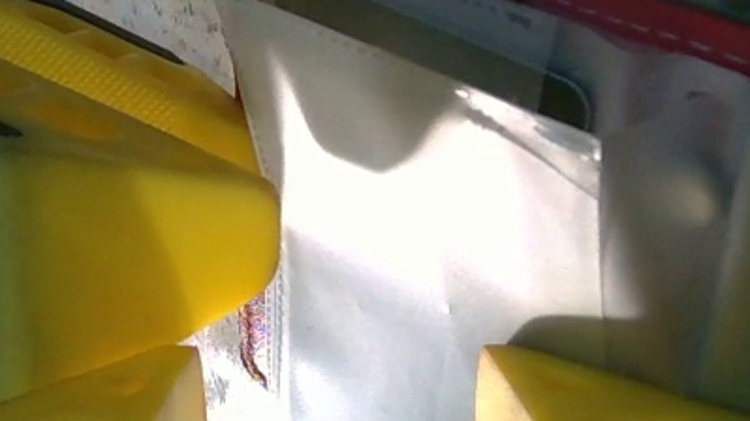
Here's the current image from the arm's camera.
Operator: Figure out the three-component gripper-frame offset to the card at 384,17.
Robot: 0.5 centimeters to the right, 4.1 centimeters up, 2.1 centimeters forward
